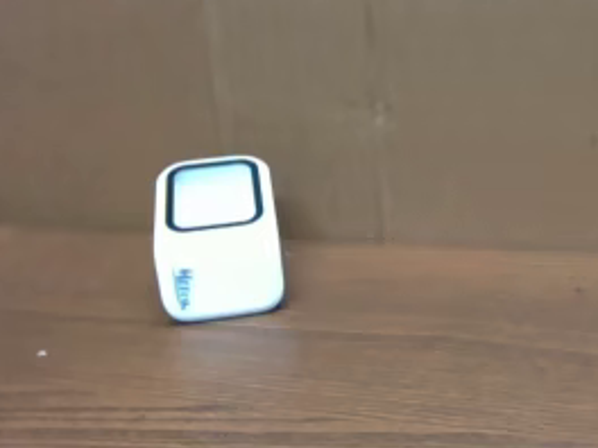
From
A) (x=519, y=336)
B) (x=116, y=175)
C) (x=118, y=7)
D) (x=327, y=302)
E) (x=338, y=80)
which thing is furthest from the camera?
(x=116, y=175)

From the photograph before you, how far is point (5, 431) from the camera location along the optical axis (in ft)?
1.483

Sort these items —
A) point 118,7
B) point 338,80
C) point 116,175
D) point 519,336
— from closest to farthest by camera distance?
point 519,336 < point 338,80 < point 118,7 < point 116,175

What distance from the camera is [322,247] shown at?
662 millimetres

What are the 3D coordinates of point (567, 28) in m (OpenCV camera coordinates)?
(0.201, -0.147, 0.537)

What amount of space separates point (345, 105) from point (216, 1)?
0.449 feet

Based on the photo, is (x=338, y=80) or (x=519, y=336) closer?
(x=519, y=336)

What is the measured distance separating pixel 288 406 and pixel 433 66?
0.981ft

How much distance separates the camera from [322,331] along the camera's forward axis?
20.44 inches

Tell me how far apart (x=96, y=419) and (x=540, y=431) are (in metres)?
0.260

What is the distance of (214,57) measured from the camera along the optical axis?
25.75 inches

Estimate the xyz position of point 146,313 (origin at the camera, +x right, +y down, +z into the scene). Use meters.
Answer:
(-0.114, 0.069, 0.577)

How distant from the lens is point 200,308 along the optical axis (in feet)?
1.793

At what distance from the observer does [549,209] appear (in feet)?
1.941

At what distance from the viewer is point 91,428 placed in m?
0.443

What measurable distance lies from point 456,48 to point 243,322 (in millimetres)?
267

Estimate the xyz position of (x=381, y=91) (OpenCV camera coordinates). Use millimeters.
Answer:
(70, -109, 609)

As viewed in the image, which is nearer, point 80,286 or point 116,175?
point 80,286

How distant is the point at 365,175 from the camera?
2.106 feet

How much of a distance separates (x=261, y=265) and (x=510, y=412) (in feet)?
0.704

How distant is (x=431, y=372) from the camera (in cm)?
45.3

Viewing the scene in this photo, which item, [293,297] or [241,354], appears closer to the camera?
[241,354]

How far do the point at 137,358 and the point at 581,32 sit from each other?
396mm
